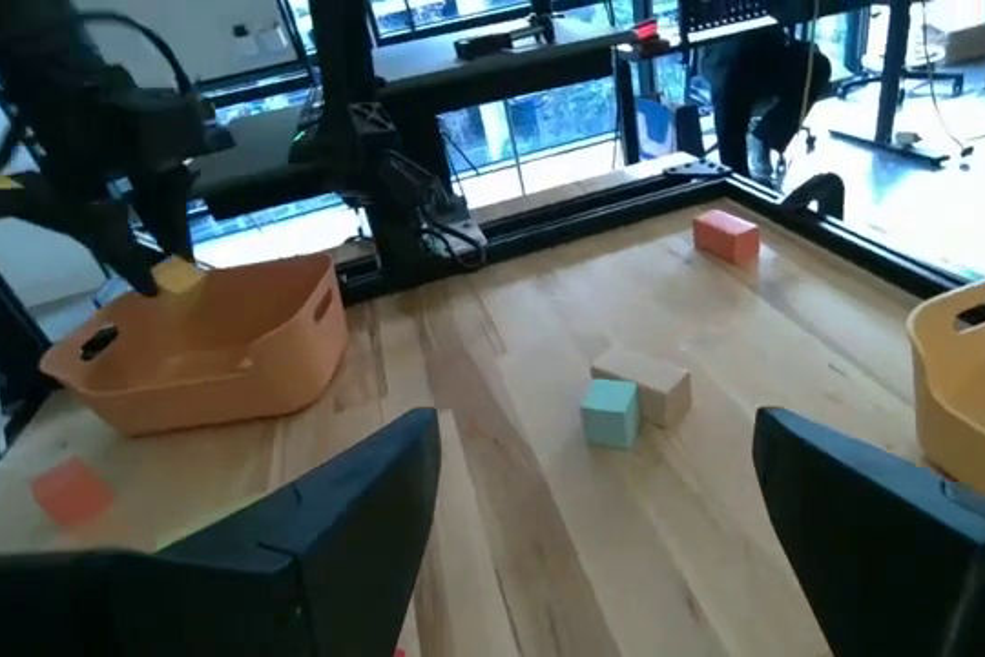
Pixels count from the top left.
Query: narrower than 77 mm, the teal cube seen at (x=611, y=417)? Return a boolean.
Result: True
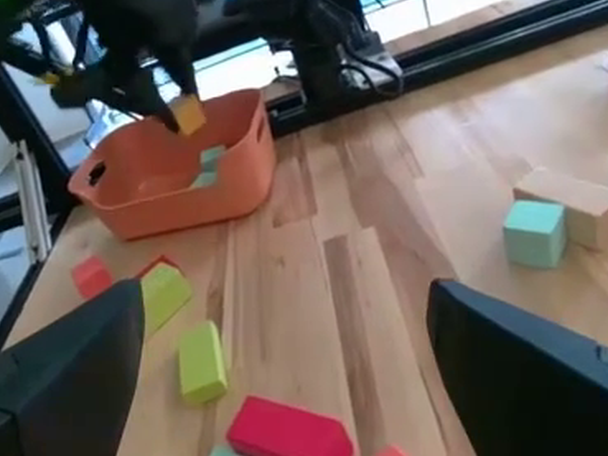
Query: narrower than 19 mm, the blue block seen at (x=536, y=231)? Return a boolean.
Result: False
